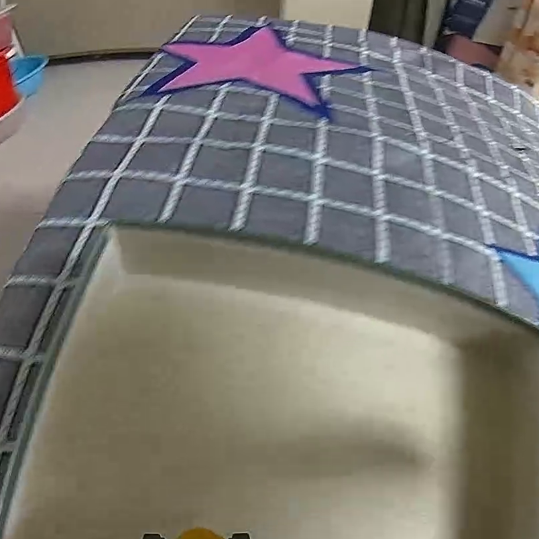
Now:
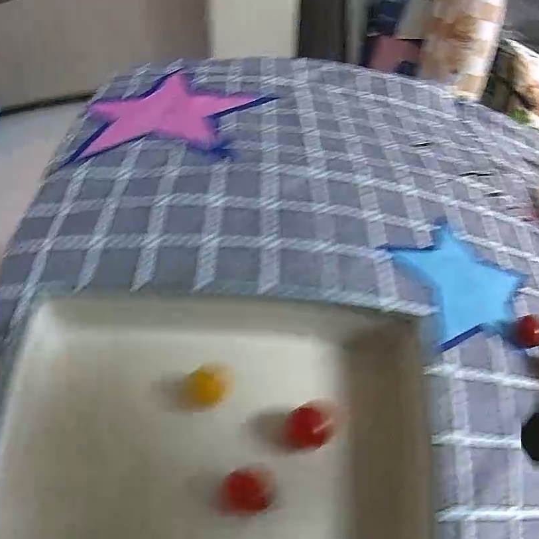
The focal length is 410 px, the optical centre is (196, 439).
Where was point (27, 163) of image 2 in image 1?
[76, 113]
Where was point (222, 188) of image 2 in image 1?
[322, 148]
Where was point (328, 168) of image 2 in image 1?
[433, 150]
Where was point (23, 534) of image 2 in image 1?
[60, 527]
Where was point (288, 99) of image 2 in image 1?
[387, 74]
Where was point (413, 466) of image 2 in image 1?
[525, 496]
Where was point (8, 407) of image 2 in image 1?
[60, 360]
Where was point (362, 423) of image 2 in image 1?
[477, 438]
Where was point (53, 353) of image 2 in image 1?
[118, 299]
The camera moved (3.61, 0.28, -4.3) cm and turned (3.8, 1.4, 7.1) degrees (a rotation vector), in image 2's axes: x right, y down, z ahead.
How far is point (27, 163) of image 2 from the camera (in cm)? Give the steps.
Same point in image 1: (76, 113)
Lens distortion: too large to triangulate
Depth ≈ 113.5 cm
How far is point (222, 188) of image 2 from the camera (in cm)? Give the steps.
Same point in image 1: (322, 148)
Lens distortion: too large to triangulate
Depth ≈ 26.3 cm
